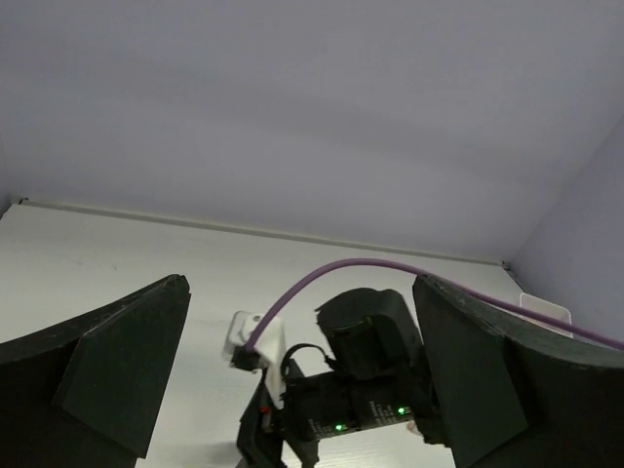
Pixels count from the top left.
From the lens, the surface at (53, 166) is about 68 centimeters away.
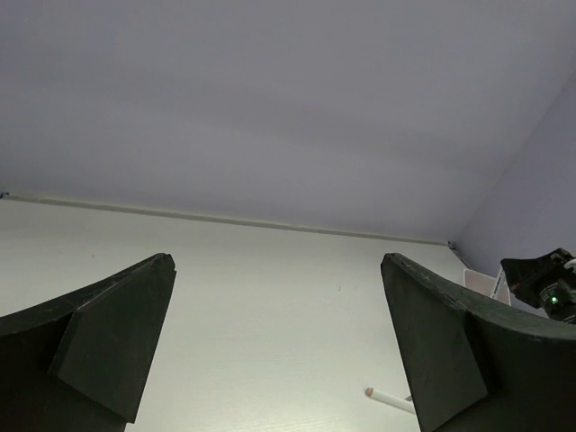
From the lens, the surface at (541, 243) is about 86 centimeters away.
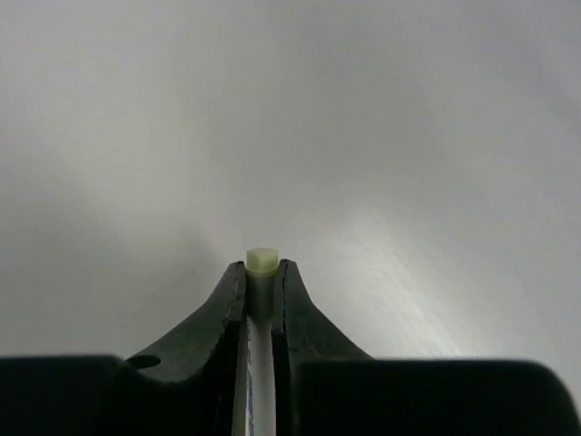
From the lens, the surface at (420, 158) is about 23 centimeters away.
